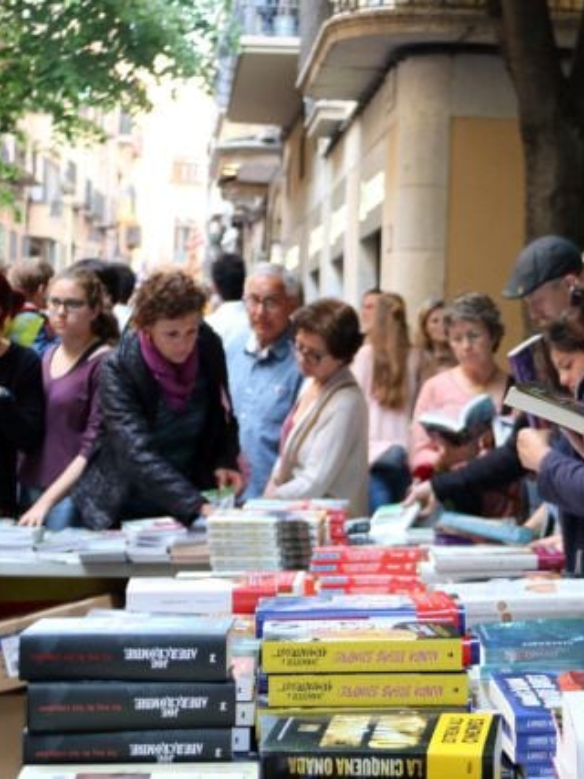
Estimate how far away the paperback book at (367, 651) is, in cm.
322.5
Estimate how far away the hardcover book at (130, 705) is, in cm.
319.5
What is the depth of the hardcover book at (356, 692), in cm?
322.5
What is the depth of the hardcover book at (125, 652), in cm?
324.2
